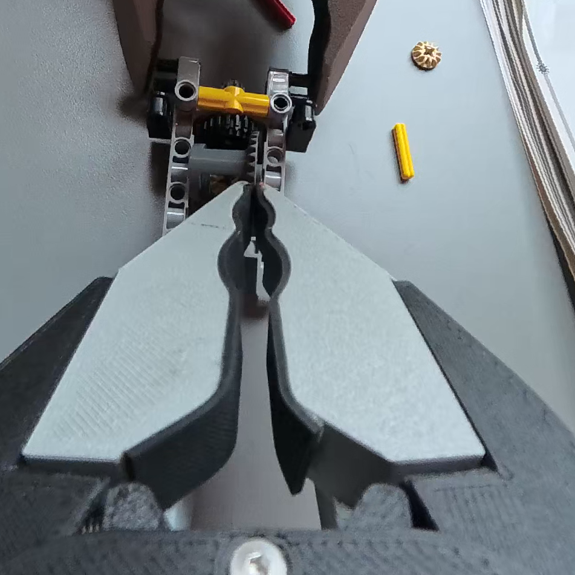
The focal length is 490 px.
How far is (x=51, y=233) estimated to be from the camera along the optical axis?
0.516ft

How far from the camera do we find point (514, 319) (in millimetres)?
193

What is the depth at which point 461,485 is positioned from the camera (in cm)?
6.6

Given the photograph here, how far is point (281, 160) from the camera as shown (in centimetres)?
16.4

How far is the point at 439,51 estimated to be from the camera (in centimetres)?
20.7

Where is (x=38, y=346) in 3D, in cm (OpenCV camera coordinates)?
(-4.2, 0.9, 7.9)

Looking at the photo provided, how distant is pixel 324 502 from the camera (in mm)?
161

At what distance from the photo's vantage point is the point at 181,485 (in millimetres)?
74

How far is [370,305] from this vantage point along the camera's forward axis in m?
0.092

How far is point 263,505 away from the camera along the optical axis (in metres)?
0.158

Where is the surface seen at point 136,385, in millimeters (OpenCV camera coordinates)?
(-23, 14, 75)

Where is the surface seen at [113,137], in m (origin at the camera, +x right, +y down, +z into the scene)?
(-0.064, -0.055, 0.168)
